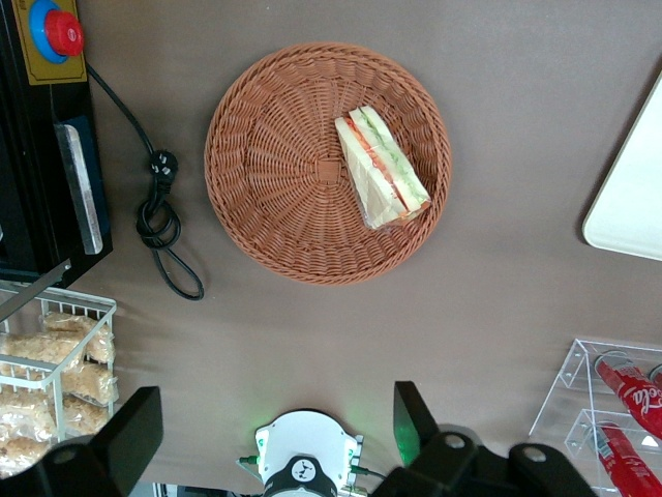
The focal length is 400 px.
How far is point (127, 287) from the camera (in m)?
0.627
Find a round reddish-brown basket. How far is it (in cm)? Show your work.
Pixel: (274, 156)
Edge pixels: (204, 163), (450, 163)
Size in the image = 450 - 204 = 246 px
Actual size ~ 29.2 cm
Depth = focal length * actual size / size in the image = 400 * 29.2 / 246 = 47.5 cm
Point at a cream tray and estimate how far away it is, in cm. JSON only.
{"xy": [631, 198], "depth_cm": 53.1}
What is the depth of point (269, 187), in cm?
53.4
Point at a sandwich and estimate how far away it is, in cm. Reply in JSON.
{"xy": [383, 168], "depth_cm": 43.6}
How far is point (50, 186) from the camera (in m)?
0.437
